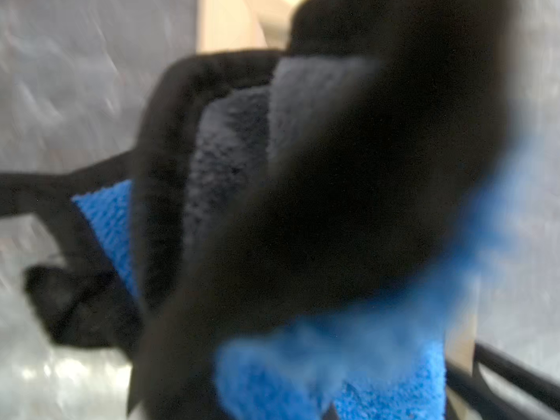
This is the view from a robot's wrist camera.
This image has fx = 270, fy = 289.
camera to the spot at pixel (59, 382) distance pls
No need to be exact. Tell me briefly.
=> 10 cm or so.
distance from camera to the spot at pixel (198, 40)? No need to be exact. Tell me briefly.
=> Approximately 10 cm.
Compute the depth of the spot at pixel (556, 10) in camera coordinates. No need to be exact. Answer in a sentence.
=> Its depth is about 18 cm.
